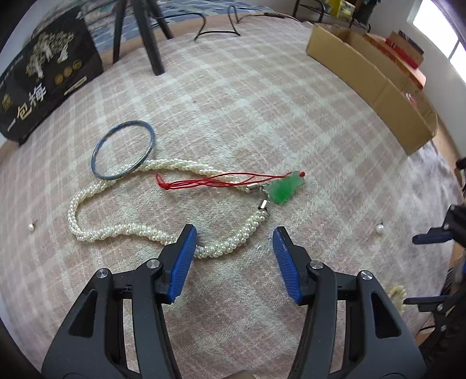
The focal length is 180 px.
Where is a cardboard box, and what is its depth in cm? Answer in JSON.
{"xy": [342, 50], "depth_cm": 17.4}
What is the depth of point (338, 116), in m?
0.176
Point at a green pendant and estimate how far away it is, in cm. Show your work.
Pixel: (280, 190)
Edges: (281, 178), (291, 195)
Apparent size = √((291 − 281)² + (195 − 178)²) = 20 px
True size ≈ 1.5 cm
Depth = focal length × true size ÷ apparent size = 180 × 1.5 ÷ 20 = 13.5 cm
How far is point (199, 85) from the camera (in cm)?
17.9
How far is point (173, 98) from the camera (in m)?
0.170
